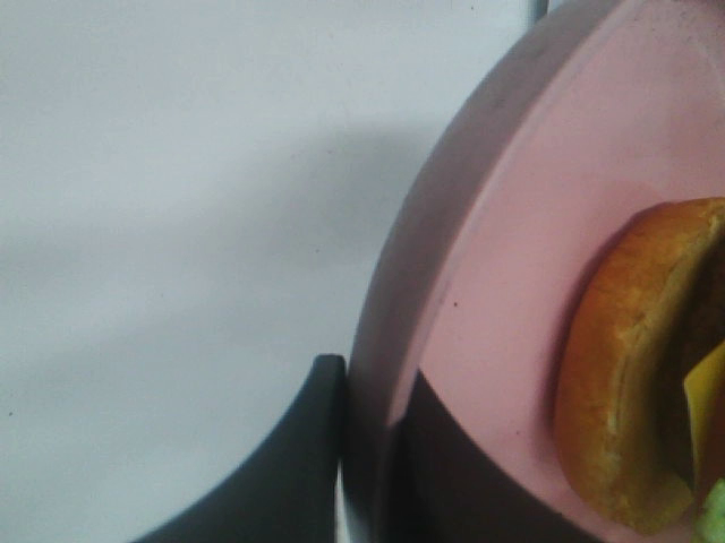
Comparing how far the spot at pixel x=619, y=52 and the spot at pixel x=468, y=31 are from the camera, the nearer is the spot at pixel x=619, y=52.
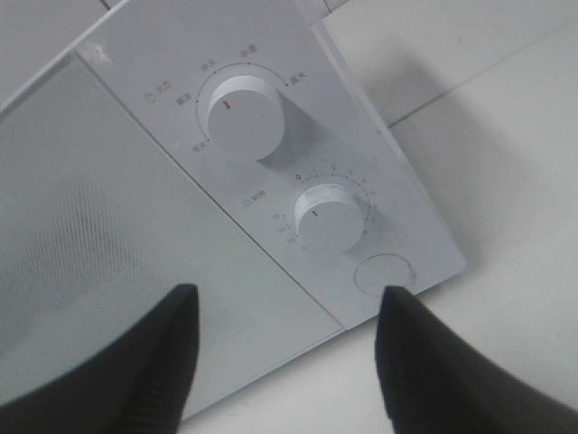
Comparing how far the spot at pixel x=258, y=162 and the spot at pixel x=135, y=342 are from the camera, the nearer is the spot at pixel x=135, y=342.
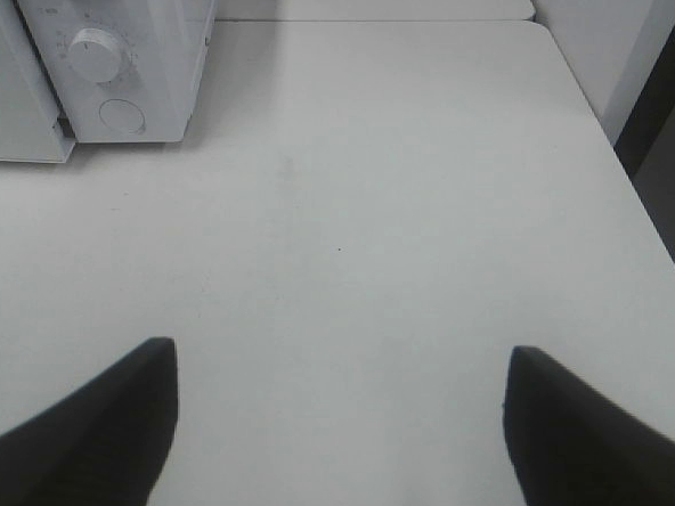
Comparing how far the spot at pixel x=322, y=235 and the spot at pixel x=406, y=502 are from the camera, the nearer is the spot at pixel x=406, y=502.
